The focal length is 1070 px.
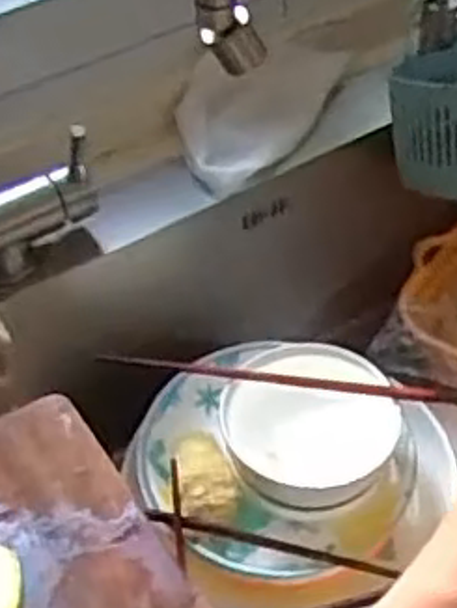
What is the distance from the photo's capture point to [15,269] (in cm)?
77.3

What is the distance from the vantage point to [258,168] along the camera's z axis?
84.7 cm

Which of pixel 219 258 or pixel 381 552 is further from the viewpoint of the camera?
pixel 219 258

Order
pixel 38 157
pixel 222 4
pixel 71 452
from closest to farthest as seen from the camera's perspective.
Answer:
pixel 222 4 → pixel 71 452 → pixel 38 157

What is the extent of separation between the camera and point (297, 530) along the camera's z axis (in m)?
0.770

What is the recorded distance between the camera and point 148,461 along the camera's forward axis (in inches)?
31.37

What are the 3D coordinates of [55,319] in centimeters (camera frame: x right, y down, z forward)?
(-13.1, 1.2, 81.0)

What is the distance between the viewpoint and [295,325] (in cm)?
98.5

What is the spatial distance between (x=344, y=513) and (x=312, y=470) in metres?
0.042

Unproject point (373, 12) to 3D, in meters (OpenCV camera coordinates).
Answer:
(0.130, -0.260, 0.954)

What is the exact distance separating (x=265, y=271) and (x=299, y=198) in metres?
0.070

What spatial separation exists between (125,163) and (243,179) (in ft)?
0.326

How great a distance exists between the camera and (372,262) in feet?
3.233

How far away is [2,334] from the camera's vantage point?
72.0cm

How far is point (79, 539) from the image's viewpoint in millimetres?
599

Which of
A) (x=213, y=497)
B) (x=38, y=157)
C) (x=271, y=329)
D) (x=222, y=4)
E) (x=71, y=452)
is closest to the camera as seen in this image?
(x=222, y=4)

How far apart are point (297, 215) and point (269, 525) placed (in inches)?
10.43

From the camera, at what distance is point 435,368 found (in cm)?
89.9

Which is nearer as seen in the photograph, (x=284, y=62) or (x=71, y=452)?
(x=71, y=452)

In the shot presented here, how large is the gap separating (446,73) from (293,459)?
0.360 meters

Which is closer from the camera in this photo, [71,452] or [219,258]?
[71,452]

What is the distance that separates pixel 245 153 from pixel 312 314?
18.8 cm

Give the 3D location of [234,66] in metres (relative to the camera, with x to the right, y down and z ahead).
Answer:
(0.003, -0.133, 0.600)
